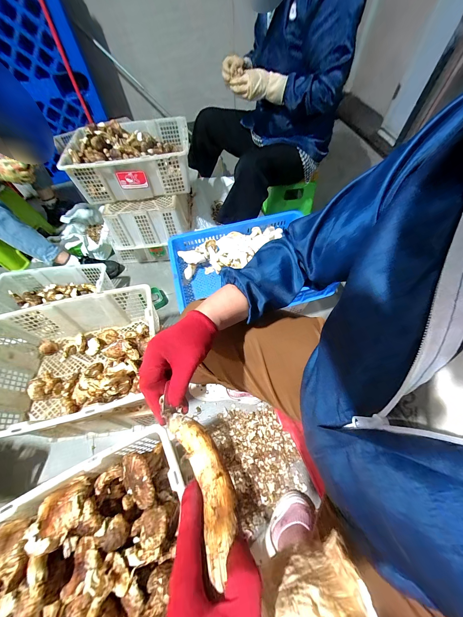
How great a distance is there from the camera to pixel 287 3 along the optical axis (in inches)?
25.64

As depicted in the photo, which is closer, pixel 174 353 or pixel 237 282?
pixel 174 353

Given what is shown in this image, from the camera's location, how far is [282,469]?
0.708 metres

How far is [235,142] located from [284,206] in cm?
46.9

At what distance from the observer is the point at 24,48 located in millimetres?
1223

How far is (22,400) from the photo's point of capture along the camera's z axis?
26.40 inches

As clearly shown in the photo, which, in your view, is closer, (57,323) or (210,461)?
(210,461)

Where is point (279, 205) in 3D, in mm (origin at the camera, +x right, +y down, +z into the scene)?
(250, -531, 1137)

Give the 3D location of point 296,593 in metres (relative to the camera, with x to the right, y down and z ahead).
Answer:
(0.051, 0.226, 0.175)

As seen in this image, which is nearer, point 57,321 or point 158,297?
point 57,321

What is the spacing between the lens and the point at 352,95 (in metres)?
1.778

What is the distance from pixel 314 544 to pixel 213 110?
1492 millimetres

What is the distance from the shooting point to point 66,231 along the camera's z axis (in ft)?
4.096

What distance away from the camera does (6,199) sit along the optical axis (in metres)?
1.146

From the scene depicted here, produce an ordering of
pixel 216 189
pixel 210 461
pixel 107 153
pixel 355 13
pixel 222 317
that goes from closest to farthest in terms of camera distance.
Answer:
1. pixel 210 461
2. pixel 222 317
3. pixel 355 13
4. pixel 107 153
5. pixel 216 189

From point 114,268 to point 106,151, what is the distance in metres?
0.516

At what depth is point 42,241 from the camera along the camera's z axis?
1019 millimetres

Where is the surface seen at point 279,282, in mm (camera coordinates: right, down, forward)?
(74, -41, 343)

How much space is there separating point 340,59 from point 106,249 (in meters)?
1.208

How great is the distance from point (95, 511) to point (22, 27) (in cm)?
208.6

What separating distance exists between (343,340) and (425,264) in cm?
8.5

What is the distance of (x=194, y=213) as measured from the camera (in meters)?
1.270

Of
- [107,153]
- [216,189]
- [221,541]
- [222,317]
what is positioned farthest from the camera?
[216,189]
